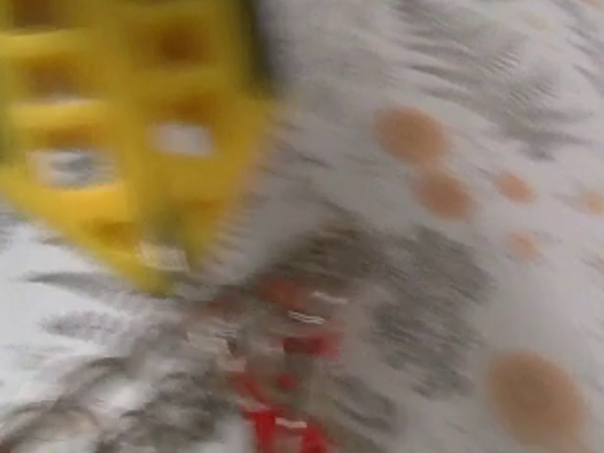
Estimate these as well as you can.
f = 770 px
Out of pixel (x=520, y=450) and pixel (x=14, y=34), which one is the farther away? pixel (x=520, y=450)
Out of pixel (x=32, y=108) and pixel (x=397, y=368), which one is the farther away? pixel (x=397, y=368)
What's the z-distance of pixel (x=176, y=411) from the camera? approximately 26.1 cm
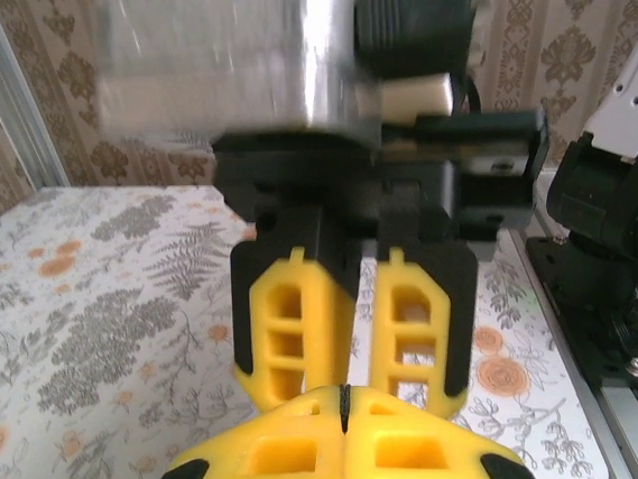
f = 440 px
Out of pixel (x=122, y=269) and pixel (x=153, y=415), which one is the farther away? pixel (x=122, y=269)
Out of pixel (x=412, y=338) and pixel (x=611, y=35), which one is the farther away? pixel (x=611, y=35)
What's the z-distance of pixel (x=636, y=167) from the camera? approximately 29.5 cm
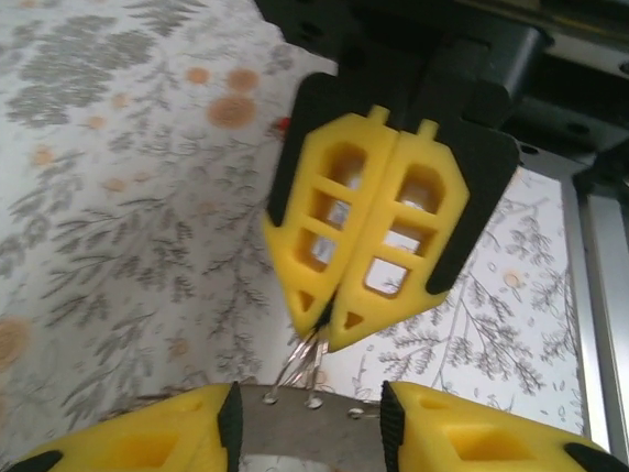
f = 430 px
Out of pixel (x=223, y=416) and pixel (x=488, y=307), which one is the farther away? pixel (x=488, y=307)
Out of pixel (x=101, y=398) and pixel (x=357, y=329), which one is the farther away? pixel (x=101, y=398)
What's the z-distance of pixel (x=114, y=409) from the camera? approximately 21.3 cm
